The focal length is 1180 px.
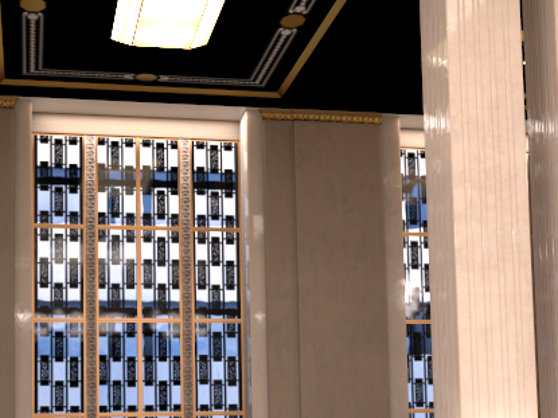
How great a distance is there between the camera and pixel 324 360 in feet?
54.5

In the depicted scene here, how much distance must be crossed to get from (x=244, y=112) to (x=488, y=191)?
24.6ft

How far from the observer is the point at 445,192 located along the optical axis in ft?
34.3

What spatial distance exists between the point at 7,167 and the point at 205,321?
137 inches

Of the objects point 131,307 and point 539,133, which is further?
point 131,307

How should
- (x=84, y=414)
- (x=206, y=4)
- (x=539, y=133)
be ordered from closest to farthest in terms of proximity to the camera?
(x=539, y=133)
(x=206, y=4)
(x=84, y=414)

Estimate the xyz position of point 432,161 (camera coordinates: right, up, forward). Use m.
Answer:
(1.39, 0.42, 10.85)

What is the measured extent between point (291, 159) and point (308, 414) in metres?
3.67

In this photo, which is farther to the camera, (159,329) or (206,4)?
(159,329)

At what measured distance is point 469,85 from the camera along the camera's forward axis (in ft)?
34.6

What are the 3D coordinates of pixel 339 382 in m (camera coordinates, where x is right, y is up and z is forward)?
(0.86, -2.45, 16.58)

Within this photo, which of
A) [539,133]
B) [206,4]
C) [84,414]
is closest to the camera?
[539,133]

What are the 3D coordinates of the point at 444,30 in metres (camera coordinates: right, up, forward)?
(1.46, 1.56, 10.66)

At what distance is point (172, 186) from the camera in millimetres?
17382

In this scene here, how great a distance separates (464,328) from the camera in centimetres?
1004

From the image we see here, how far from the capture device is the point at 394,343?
16.9m

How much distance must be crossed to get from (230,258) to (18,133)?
3.44 meters

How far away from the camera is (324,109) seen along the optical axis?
17321 millimetres

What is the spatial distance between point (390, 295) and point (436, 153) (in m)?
6.57

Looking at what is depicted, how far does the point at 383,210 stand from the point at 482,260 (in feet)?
23.2

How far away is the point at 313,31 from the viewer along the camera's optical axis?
14763mm

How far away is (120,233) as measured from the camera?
56.0ft

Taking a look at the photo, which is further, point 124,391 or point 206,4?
point 124,391
